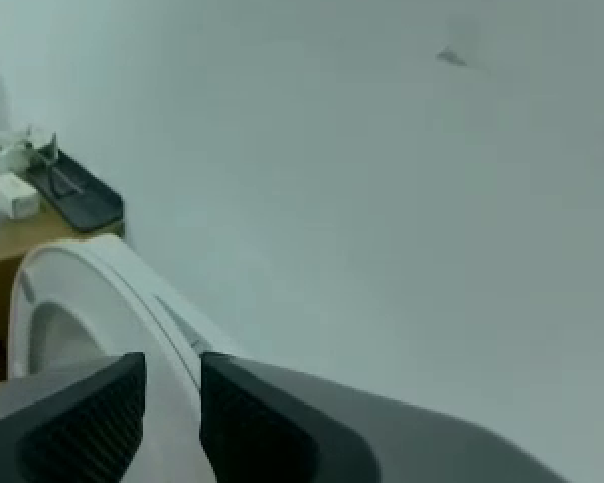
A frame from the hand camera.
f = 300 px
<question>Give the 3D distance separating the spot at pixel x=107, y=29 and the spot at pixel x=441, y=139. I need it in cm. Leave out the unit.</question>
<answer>58.4</answer>
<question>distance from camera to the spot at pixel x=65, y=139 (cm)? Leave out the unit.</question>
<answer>53.0</answer>
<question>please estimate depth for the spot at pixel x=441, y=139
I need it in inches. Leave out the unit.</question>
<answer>11.7</answer>
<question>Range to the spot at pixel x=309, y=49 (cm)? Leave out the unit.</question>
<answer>31.4</answer>
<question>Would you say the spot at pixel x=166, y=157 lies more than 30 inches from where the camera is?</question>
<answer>no</answer>
